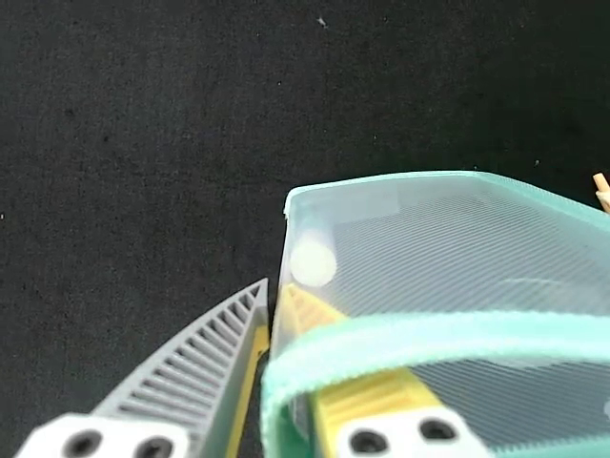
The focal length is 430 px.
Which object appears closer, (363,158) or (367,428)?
(367,428)

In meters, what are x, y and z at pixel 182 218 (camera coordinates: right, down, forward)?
(-0.065, -0.003, 0.251)

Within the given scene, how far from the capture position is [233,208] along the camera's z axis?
0.823 ft

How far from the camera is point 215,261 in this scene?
0.831 feet

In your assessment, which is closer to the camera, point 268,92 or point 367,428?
point 367,428

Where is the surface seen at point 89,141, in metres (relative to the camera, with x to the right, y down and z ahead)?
(-0.117, -0.047, 0.249)

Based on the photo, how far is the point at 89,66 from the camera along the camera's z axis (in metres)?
0.25

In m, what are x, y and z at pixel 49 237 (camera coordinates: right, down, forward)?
(-0.142, 0.008, 0.253)

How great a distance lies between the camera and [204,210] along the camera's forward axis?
0.25m

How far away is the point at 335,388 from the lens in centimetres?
8.4

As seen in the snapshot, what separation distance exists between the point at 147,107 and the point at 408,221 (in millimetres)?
159

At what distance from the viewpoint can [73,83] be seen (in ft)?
0.81

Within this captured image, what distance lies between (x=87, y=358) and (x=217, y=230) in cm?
10.9

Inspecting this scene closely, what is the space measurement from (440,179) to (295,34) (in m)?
0.12

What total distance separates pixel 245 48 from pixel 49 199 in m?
0.14

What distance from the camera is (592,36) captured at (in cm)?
24.4

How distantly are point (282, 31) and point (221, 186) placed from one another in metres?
0.09

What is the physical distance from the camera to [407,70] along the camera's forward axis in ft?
0.81

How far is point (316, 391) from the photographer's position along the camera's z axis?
8.6 cm

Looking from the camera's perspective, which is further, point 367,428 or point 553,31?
point 553,31

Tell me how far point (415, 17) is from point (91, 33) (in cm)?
18.3
